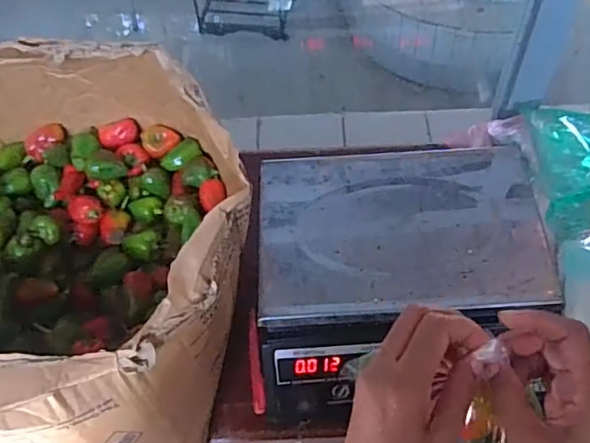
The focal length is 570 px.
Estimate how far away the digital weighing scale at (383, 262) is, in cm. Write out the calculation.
Edge pixels: (258, 286), (560, 286)
True span: about 37.0 cm
Span in pixels = 560 - 258 = 302 px
Distance from the camera = focal length * true span / span in pixels = 570 * 37.0 / 302 = 69.8 cm
